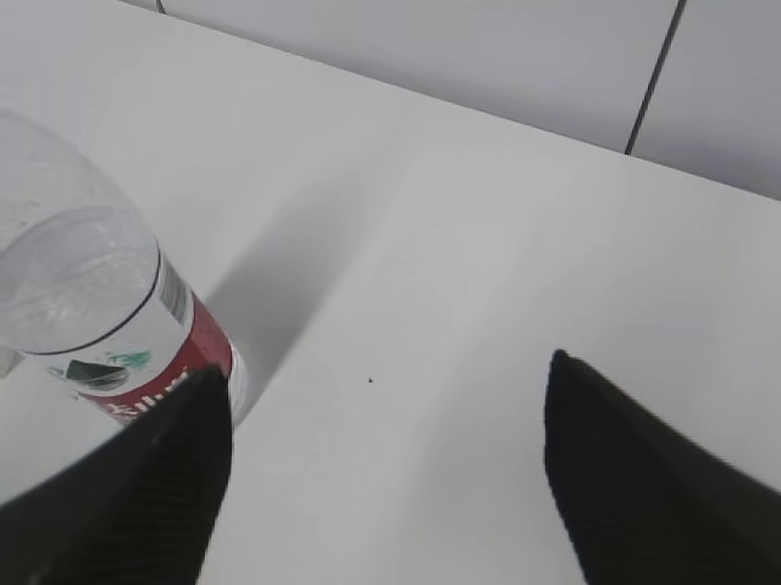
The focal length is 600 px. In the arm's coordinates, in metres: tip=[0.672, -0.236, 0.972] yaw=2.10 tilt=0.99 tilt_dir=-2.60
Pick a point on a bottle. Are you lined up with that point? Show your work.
Bottle: at (99, 310)
Where the gripper would land if it went straight down: (389, 539)
Error right in the image: about -0.095 m
Error up in the image: about 0.055 m
Image right, in the arm's axes = (cos(yaw), sin(yaw)) = (cos(2.10), sin(2.10)) = (-0.505, 0.863)
Image up, in the arm's axes = (-sin(yaw), cos(yaw)) = (-0.863, -0.505)
Move = error right * image right + error up * image up = -0.095 * (-0.505, 0.863) + 0.055 * (-0.863, -0.505) = (0.001, -0.110) m
New position = tip + move = (0.672, -0.236) + (0.001, -0.110) = (0.673, -0.346) m
Distance to move = sqrt(0.001^2 + (-0.110)^2) = 0.110 m
Lined up (within 0.02 m)? 0.110 >= 0.02, so no
